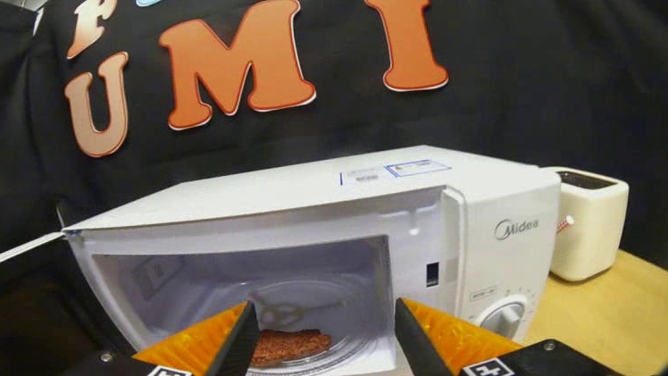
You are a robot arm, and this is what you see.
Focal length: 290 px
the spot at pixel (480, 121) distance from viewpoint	22.3 inches.
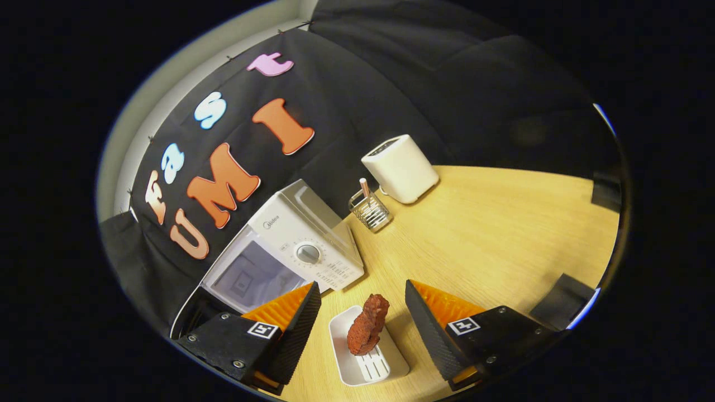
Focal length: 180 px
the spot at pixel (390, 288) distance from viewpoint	9.8 inches.
